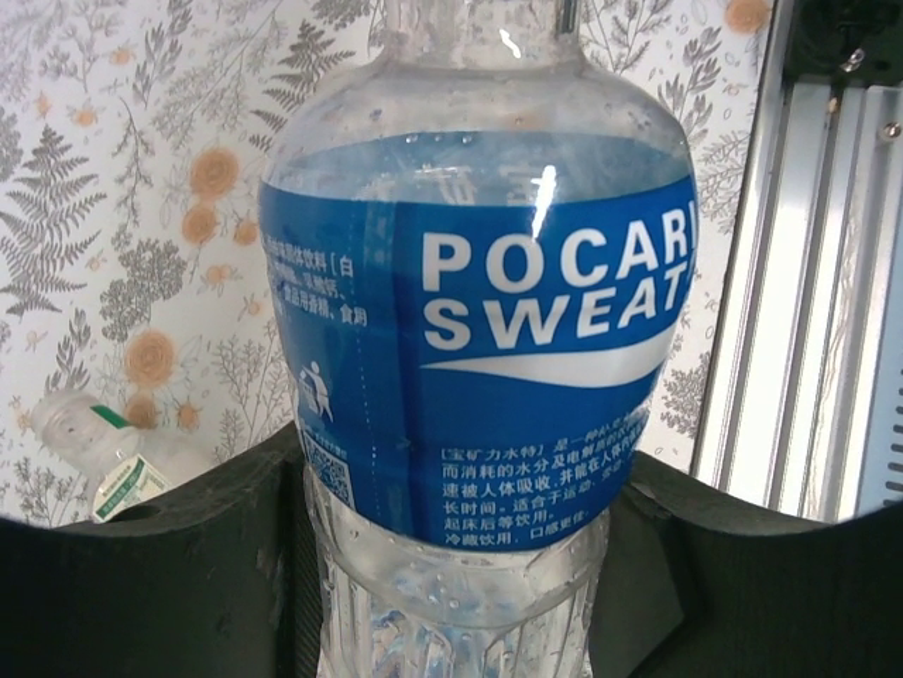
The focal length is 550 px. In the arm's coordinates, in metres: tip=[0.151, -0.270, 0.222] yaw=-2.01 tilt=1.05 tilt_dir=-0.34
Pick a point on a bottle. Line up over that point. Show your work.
Bottle: pixel (480, 325)
Where the gripper would land: (450, 409)
Error right in the image ~ 0.019 m
Error up in the image ~ 0.004 m
Image right, in the arm's axes = (cos(yaw), sin(yaw)) = (cos(-2.01), sin(-2.01)) = (-0.425, -0.905)
Image up, in the arm's axes = (-sin(yaw), cos(yaw)) = (0.905, -0.425)
Move = error right * image right + error up * image up = 0.019 * (-0.425, -0.905) + 0.004 * (0.905, -0.425) = (-0.004, -0.019) m
Goal = tip + move = (0.151, -0.270) + (-0.004, -0.019) = (0.147, -0.289) m
Distance to move = sqrt((-0.004)**2 + (-0.019)**2) = 0.019 m
Lined up to begin with (within 0.02 m)? 0.019 < 0.02, so yes
